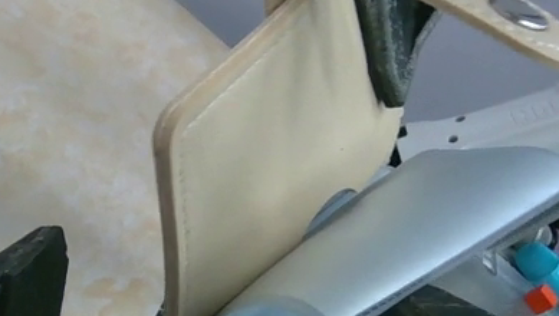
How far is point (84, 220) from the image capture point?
1.432ft

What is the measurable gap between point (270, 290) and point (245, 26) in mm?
676

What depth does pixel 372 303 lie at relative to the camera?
0.353 ft

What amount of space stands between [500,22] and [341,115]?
4.7 cm

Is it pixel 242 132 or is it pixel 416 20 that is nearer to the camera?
pixel 242 132

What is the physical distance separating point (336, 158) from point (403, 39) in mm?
45

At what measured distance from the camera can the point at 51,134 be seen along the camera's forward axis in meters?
0.462

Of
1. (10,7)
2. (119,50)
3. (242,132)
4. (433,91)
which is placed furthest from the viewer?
(433,91)

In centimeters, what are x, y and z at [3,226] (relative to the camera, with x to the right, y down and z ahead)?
(-18.2, 4.5, 38.9)

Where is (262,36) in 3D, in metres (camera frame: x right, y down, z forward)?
(-0.003, -0.021, 0.109)

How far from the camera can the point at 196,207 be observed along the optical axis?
97 mm

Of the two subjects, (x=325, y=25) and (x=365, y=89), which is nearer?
(x=325, y=25)

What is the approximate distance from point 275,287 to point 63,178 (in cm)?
36.9

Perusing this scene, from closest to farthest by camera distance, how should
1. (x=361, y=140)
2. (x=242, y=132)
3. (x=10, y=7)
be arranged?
1. (x=242, y=132)
2. (x=361, y=140)
3. (x=10, y=7)

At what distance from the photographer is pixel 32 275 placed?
0.115 m

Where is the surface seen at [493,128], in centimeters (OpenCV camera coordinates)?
(13.9, -1.9, 43.3)

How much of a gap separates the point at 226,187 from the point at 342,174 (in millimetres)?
49

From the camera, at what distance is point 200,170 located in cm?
9.6

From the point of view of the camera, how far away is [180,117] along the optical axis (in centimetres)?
9.1

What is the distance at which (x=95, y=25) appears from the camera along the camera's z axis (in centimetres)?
58.1

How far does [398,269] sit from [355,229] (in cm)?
1.3

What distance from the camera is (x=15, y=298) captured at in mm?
104

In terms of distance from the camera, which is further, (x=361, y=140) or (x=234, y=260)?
(x=361, y=140)
